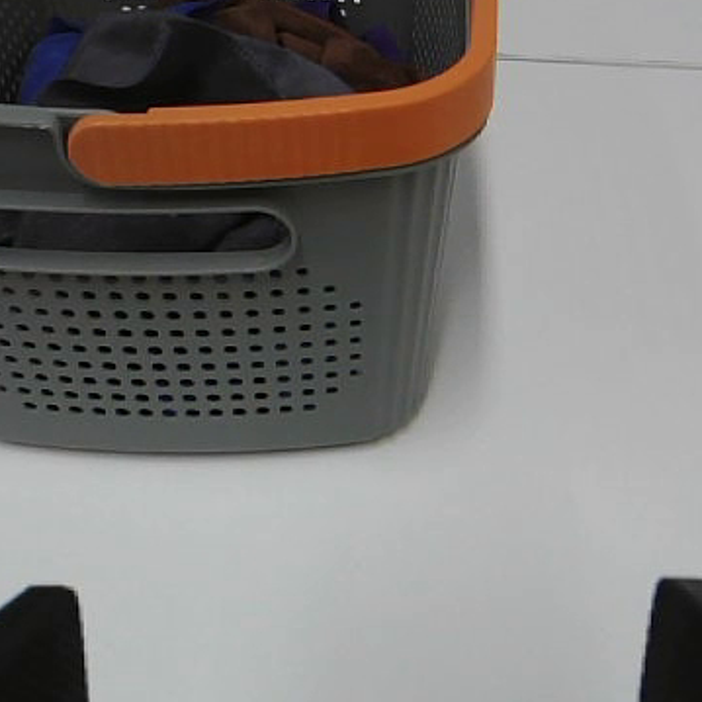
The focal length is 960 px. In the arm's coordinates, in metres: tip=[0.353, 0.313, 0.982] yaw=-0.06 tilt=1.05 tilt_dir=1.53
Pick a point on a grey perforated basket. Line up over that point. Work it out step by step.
Grey perforated basket: at (188, 341)
Spot straight below the gripper: below the image
Gap right in the image: about -0.070 m
Gap up in the image: about 0.210 m
Image right, in the arm's axes = (cos(yaw), sin(yaw)) = (cos(-0.06), sin(-0.06)) = (0.998, -0.060)
Image up, in the arm's axes = (-sin(yaw), cos(yaw)) = (0.060, 0.998)
Move = gap right * image right + gap up * image up = -0.070 * (0.998, -0.060) + 0.210 * (0.060, 0.998) = (-0.057, 0.214) m
Target = tip + move = (0.353, 0.313) + (-0.057, 0.214) = (0.296, 0.527) m
Length of the move = sqrt((-0.057)^2 + 0.214^2) = 0.221 m
Lined up to begin with (within 0.02 m)? 0.221 >= 0.02, so no
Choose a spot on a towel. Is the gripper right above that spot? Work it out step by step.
Towel: at (169, 59)
Spot straight below the gripper: below the image
Gap right in the image: about -0.098 m
Gap up in the image: about 0.396 m
Image right, in the arm's axes = (cos(yaw), sin(yaw)) = (cos(-0.06), sin(-0.06)) = (0.998, -0.060)
Image up, in the arm's axes = (-sin(yaw), cos(yaw)) = (0.060, 0.998)
Move = gap right * image right + gap up * image up = -0.098 * (0.998, -0.060) + 0.396 * (0.060, 0.998) = (-0.074, 0.401) m
Target = tip + move = (0.353, 0.313) + (-0.074, 0.401) = (0.279, 0.714) m
Length of the move = sqrt((-0.074)^2 + 0.401^2) = 0.408 m
Lined up (within 0.02 m)? 0.408 >= 0.02, so no
